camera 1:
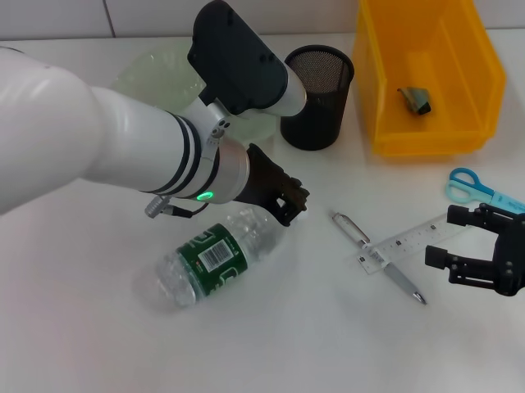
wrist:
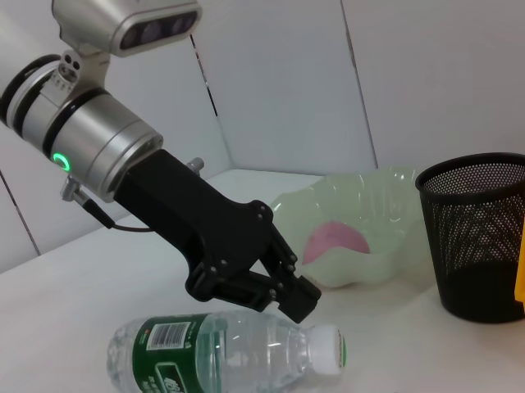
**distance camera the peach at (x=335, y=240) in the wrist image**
Approx. 46.6 centimeters.

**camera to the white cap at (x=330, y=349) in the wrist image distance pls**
Approx. 32.2 centimeters.

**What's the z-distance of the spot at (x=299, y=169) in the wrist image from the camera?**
Approx. 86.5 centimeters.

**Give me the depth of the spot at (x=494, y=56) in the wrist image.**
Approx. 51.3 centimeters.

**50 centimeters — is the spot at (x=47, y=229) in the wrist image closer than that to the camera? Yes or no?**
No.

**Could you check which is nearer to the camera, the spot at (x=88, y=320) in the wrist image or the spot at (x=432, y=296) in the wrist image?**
The spot at (x=432, y=296) in the wrist image.

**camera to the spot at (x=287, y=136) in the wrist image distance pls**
Approx. 85.3 centimeters.

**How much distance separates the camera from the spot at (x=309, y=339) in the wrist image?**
Approx. 32.7 centimeters.

